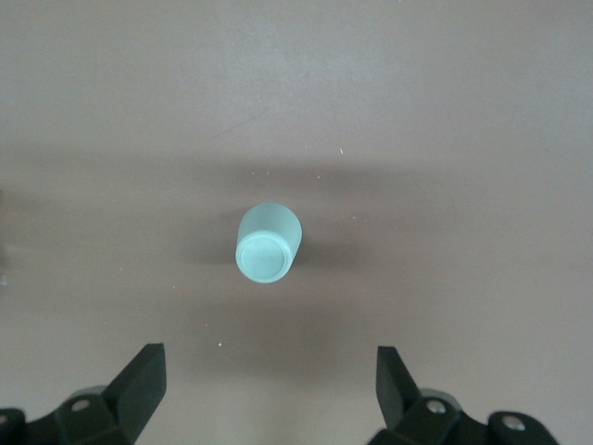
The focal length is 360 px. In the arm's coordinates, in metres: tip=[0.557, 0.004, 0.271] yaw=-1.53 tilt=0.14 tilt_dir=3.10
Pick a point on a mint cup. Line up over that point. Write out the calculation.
Mint cup: at (271, 231)
Going straight down, the gripper lands at: (289, 221)
Gap right in the picture ≈ -0.017 m
Gap up in the picture ≈ 0.002 m
Picture right, in the arm's axes = (cos(yaw), sin(yaw)) = (cos(-1.53), sin(-1.53)) = (0.041, -0.999)
Picture up, in the arm's axes = (-sin(yaw), cos(yaw)) = (0.999, 0.041)
Move = gap right × picture right + gap up × picture up = -0.017 × (0.041, -0.999) + 0.002 × (0.999, 0.041) = (0.001, 0.017) m
Target = tip + move = (0.557, 0.004) + (0.001, 0.017) = (0.558, 0.021) m
Distance to move = √(0.001² + 0.017²) = 0.017 m
Lined up before moving (within 0.02 m)? 0.017 < 0.02, so yes
